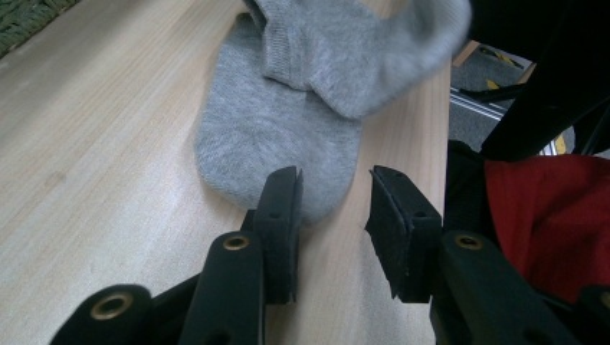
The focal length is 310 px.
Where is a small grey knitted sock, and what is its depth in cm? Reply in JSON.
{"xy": [272, 128], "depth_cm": 12.7}
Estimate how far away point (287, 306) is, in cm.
10.9
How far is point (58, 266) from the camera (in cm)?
9.8
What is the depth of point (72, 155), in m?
0.116
